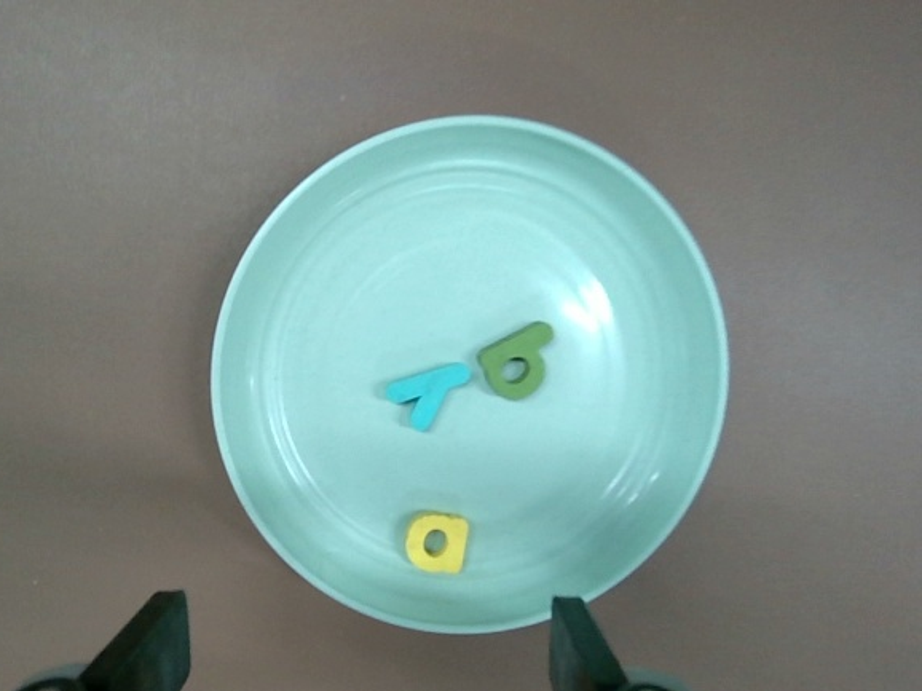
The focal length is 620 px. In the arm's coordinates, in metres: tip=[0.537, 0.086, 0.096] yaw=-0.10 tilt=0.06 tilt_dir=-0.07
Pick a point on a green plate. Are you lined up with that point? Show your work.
Green plate: at (452, 232)
Spot straight below the gripper: (373, 501)
Error right in the image ≈ 0.033 m
Error up in the image ≈ 0.110 m
Image right, in the arm's axes = (cos(yaw), sin(yaw)) = (cos(-0.10), sin(-0.10)) = (0.995, -0.100)
Image up, in the arm's axes = (-sin(yaw), cos(yaw)) = (0.100, 0.995)
Move = error right × image right + error up × image up = 0.033 × (0.995, -0.100) + 0.110 × (0.100, 0.995) = (0.044, 0.106) m
Goal = tip + move = (0.537, 0.086) + (0.044, 0.106) = (0.581, 0.192) m
Length of the move = √(0.044² + 0.106²) = 0.115 m
Lined up (within 0.02 m)? 0.115 ≥ 0.02, so no
